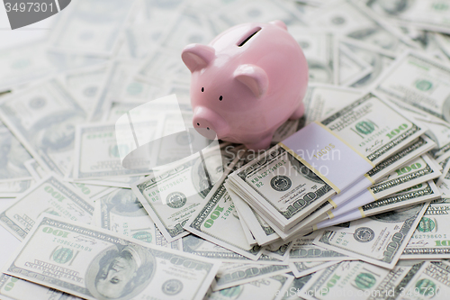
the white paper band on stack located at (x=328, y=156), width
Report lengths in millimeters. roughly 35 millimeters
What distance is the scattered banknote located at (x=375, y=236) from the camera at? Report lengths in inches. It's 16.8 inches away.
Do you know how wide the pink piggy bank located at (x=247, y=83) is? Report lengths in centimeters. That'd be about 10.0 centimeters.
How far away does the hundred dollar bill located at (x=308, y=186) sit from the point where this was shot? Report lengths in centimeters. The depth is 43.2 centimeters.
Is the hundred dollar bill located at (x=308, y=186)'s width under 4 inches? yes
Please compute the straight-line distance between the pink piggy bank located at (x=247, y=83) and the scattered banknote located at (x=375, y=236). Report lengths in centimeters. Estimated: 15.6 centimeters.
